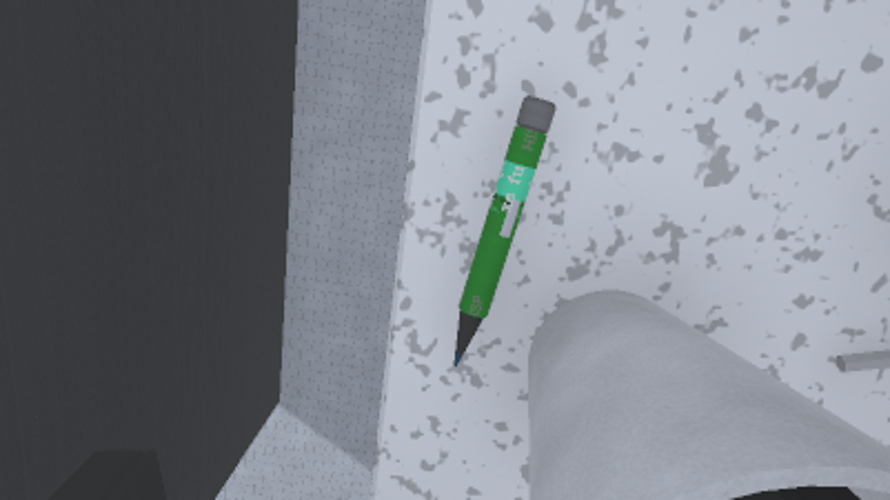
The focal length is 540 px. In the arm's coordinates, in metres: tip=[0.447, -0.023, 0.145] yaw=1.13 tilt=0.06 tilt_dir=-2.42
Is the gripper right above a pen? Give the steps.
Pen: at (502, 216)
Spot straight below the gripper: (454, 324)
Error right in the picture: about 0.015 m
Error up in the picture: about 0.039 m
Picture right, in the arm's axes = (cos(yaw), sin(yaw)) = (cos(1.13), sin(1.13)) = (0.427, 0.904)
Picture up, in the arm's axes = (-sin(yaw), cos(yaw)) = (-0.904, 0.427)
Move = error right * picture right + error up * picture up = 0.015 * (0.427, 0.904) + 0.039 * (-0.904, 0.427) = (-0.029, 0.030) m
New position = tip + move = (0.447, -0.023) + (-0.029, 0.030) = (0.418, 0.007) m
Distance to move = sqrt((-0.029)^2 + 0.030^2) = 0.042 m
Lined up (within 0.02 m)? 0.042 >= 0.02, so no
